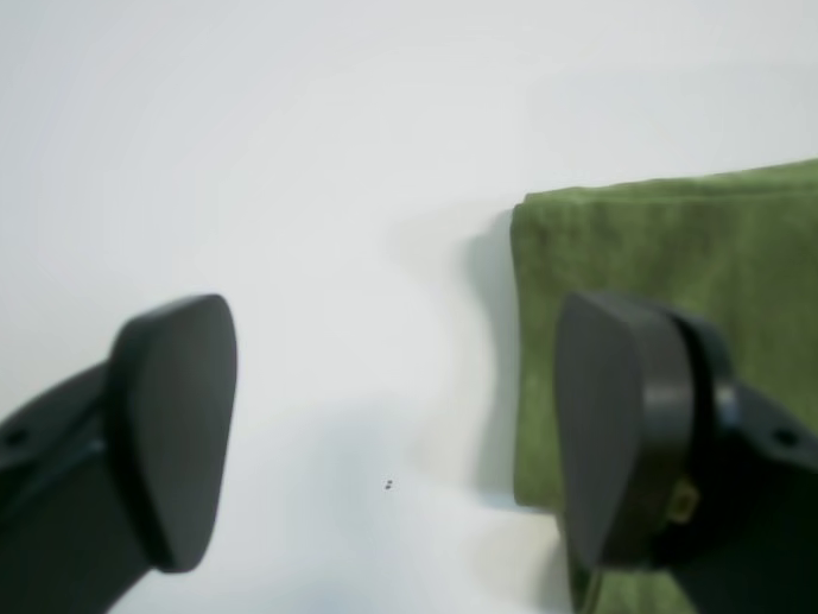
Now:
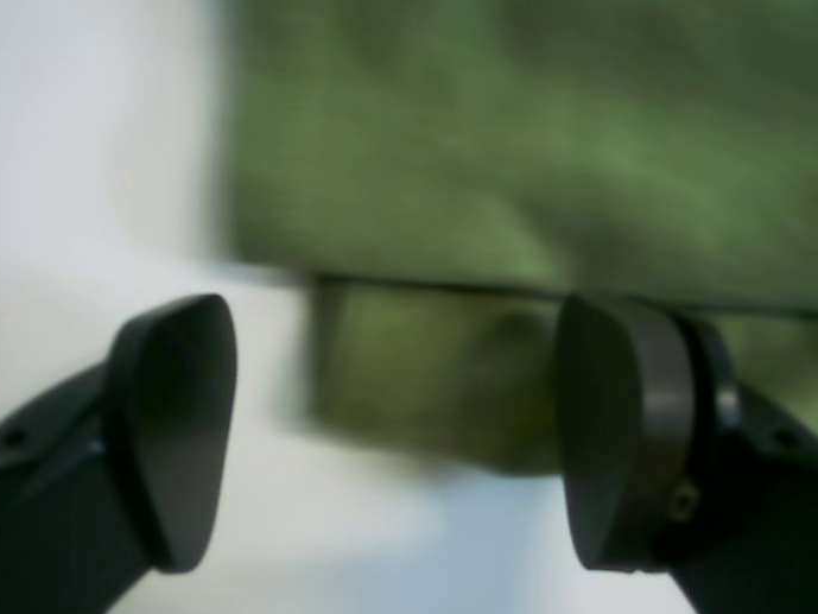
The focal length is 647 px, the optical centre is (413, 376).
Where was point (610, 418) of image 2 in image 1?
on the gripper
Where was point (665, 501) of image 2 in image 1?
on the gripper
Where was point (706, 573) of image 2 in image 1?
on the gripper
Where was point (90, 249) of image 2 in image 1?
[315, 404]
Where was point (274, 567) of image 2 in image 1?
out of view
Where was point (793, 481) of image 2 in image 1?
on the gripper
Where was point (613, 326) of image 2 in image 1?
on the gripper
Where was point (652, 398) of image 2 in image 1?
on the gripper
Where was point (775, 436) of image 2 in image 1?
on the gripper
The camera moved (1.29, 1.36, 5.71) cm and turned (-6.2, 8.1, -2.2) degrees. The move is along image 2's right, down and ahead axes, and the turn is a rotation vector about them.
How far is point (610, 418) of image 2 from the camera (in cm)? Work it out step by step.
In image 1: it moves with the camera, so can't triangulate
Depth ≈ 8.6 cm
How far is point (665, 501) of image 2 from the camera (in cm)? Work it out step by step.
In image 1: it moves with the camera, so can't triangulate
Depth ≈ 8.0 cm
